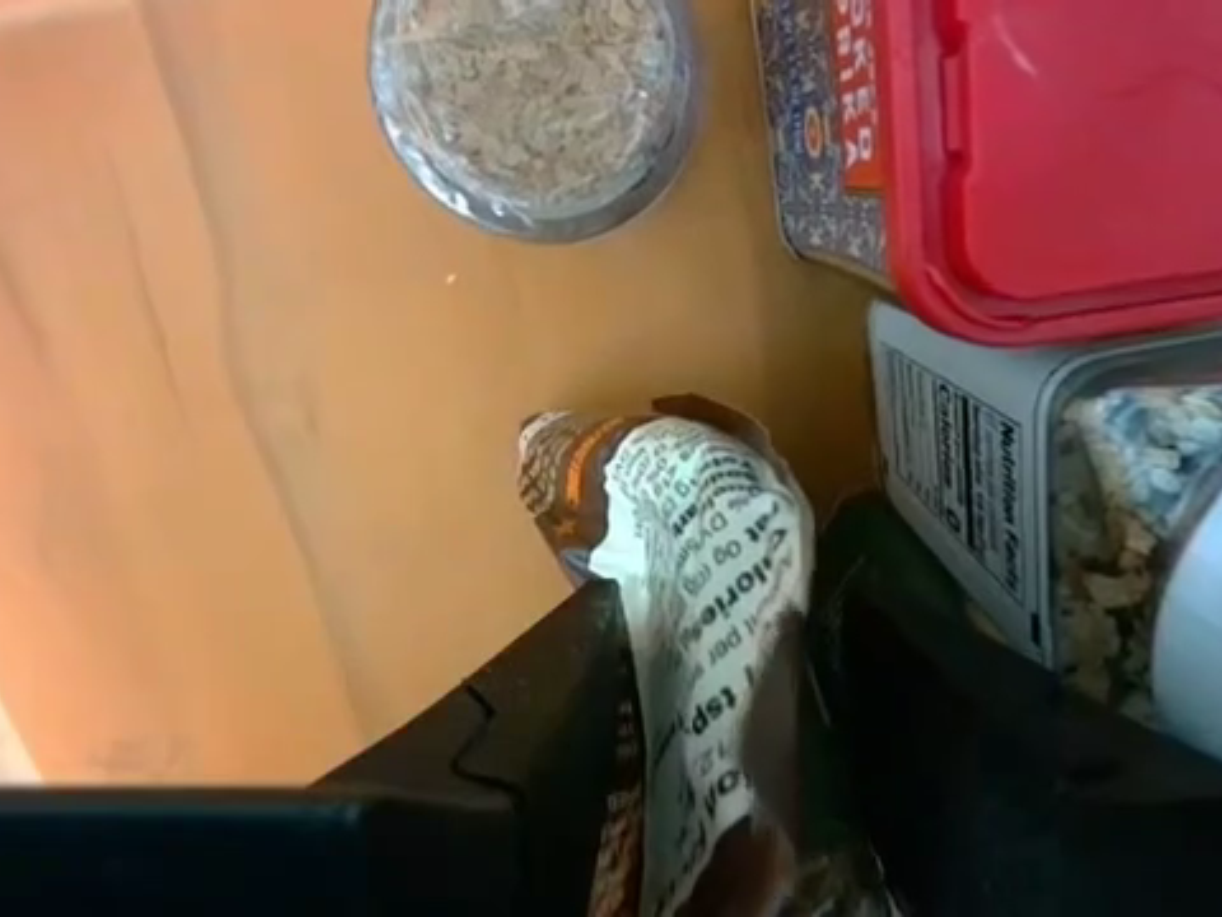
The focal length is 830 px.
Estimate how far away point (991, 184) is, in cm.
7.0
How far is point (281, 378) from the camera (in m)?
0.157
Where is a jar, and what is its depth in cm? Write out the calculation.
Position in the image: (535, 90)
Edges: (383, 120), (693, 120)
Apparent size = 693 - 383 = 310 px
True size ≈ 5.4 cm
Depth = focal length · true size / apparent size = 830 · 5.4 / 310 = 14.5 cm
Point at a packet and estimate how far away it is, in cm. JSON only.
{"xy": [665, 500], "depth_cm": 10.1}
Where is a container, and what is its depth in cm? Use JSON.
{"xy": [1090, 169], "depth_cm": 7.0}
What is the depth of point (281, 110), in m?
0.142
